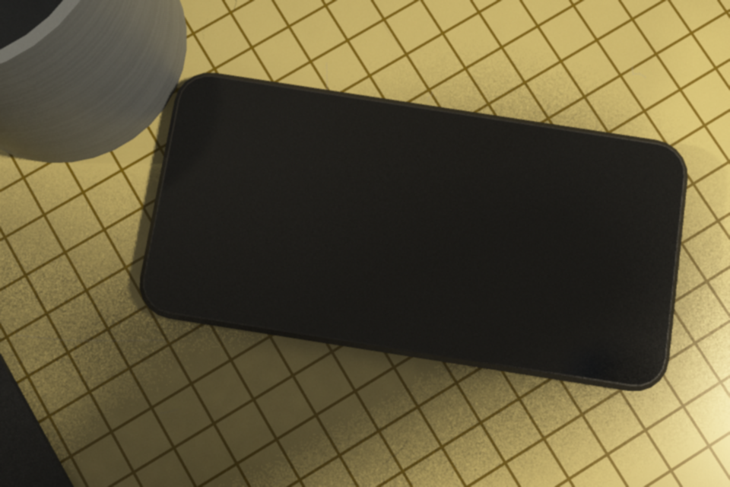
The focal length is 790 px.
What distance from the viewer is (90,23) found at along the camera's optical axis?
18.3 centimetres

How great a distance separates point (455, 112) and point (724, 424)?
0.406 ft

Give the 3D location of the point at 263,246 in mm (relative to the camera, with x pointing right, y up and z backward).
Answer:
(-30, -1, -235)

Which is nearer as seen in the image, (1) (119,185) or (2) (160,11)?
(2) (160,11)

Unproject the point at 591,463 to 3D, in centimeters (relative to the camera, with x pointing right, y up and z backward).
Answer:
(6.8, -6.5, -23.5)

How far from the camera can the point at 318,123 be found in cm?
24.0

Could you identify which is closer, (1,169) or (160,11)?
(160,11)

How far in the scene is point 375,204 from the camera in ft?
0.776

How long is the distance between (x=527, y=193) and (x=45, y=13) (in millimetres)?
161

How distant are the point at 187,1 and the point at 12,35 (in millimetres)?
55

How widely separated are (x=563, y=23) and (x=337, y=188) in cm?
9.2

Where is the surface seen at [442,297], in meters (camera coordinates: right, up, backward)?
(0.023, -0.016, -0.233)

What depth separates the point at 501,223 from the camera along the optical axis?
9.29 inches

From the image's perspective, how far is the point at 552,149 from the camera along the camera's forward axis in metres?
0.239

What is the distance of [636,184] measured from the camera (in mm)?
238

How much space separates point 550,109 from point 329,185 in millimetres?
75

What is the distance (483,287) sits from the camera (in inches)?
9.18

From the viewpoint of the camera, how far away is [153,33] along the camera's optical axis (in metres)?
0.217

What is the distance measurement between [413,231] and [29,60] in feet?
0.373

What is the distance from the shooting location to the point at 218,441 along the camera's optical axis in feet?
0.771
